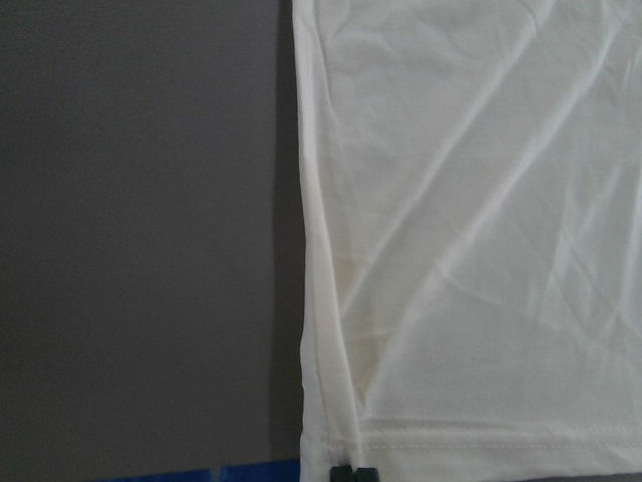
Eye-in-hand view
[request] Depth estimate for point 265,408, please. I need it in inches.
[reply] The camera is 7.0 in from point 265,408.
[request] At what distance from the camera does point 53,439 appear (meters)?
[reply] Estimated at 0.162 m.
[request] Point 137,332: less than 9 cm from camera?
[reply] No
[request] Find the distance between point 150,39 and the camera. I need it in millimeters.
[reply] Somewhere near 183 mm.
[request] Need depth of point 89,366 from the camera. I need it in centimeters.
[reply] It's about 16.7 cm away.
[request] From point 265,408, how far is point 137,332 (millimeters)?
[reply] It comes to 55 mm.
